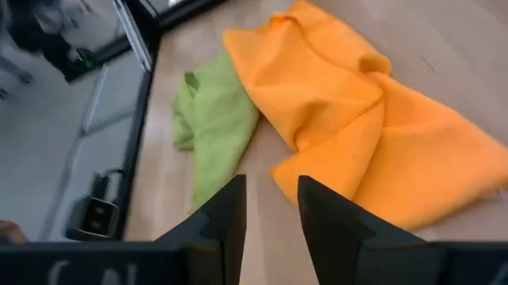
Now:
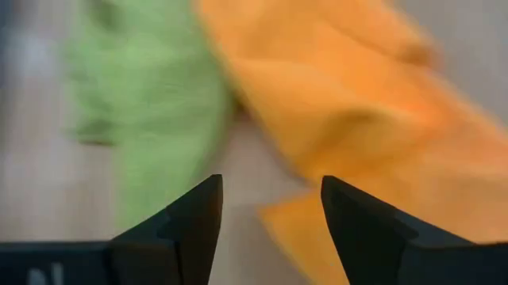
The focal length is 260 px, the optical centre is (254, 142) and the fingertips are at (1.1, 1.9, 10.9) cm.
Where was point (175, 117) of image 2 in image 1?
[224, 126]
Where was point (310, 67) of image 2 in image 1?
[299, 86]
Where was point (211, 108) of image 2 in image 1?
[245, 118]
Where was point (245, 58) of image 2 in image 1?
[260, 86]
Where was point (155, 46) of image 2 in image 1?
[213, 89]
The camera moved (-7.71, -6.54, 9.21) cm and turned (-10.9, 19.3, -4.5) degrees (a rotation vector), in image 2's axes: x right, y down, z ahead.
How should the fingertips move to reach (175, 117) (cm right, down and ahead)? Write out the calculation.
Match in image 1: (224, 126)
Lens distortion: small
Corrected for the turn = (224, 126) rotated by (10.9, -19.3, 4.5) degrees = (129, 64)
Parallax in y = 64 - 117 = -53 px
Pixels from centre = 64 - 142 = -78 px
Depth = (focal length * move down - pixels from centre * move ahead) / parallax = (260 * (-6.54) - (-78) * 9.21) / (-53) = (-1700.4 - (-718.38)) / (-53) = -982.02 / (-53) = 18.5 cm
Right of the camera = (x - centre x) * depth / focal length = (175 - 254) * 18.5 / 260 = -5.6 cm
Down from the camera = (y - centre y) * depth / focal length = (117 - 142) * 18.5 / 260 = -1.8 cm
Offset = (right, down, depth) - fingertips = (-5.6, -1.8, 18.5) - (1.1, 1.9, 10.9) = (-6.7, -3.7, 7.6) cm
Would the fingertips close on that exact spot? no
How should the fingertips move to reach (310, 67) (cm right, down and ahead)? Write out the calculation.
Match in image 1: (299, 86)
Lens distortion: small
Corrected for the turn = (299, 86) rotated by (10.9, -19.3, 4.5) degrees = (217, 32)
Parallax in x = 217 - 310 = -93 px
Pixels from centre = 217 - 254 = -37 px
Depth = (focal length * move right - pixels from centre * move ahead) / parallax = (260 * (-7.71) - (-37) * 9.21) / (-93) = (-2004.6 - (-340.77)) / (-93) = -1663.83 / (-93) = 17.9 cm
Right of the camera = (x - centre x) * depth / focal length = (310 - 254) * 17.9 / 260 = 3.9 cm
Down from the camera = (y - centre y) * depth / focal length = (67 - 142) * 17.9 / 260 = -5.2 cm
Offset = (right, down, depth) - fingertips = (3.9, -5.2, 17.9) - (1.1, 1.9, 10.9) = (2.8, -7.1, 7.0) cm
Would the fingertips close on that exact spot? no
